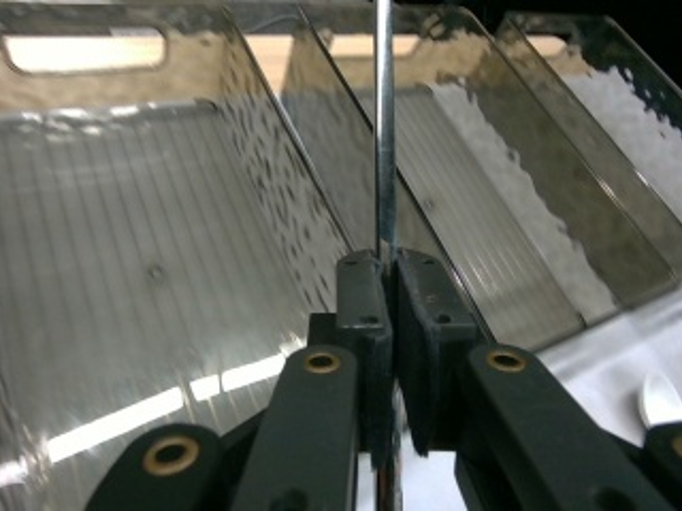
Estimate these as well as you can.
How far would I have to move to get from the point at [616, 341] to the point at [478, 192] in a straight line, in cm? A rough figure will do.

15 cm

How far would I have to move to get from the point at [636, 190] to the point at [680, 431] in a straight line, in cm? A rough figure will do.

32 cm

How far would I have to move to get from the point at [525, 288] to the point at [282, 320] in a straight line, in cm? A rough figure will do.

18 cm

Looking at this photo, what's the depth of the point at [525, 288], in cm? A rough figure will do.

33 cm

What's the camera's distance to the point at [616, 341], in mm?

338 mm

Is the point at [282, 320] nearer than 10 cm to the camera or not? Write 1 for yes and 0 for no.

0

